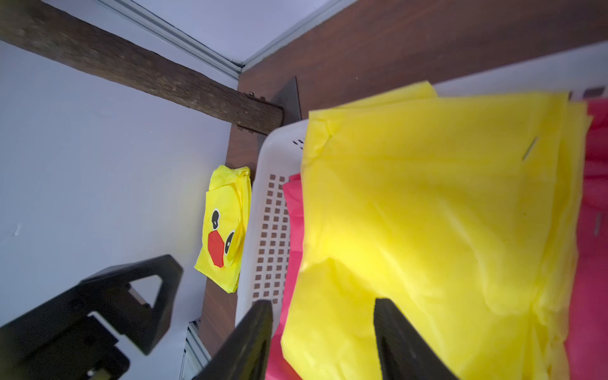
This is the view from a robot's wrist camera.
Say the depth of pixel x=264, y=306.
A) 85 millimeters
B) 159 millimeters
A
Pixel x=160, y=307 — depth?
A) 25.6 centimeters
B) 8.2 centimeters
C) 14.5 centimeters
C
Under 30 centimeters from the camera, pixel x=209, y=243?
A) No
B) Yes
A
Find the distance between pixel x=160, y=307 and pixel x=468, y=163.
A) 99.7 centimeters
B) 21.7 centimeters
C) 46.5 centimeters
B
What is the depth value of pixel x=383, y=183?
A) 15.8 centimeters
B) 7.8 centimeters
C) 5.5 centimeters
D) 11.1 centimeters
A
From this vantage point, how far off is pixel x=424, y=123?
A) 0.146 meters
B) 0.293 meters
A
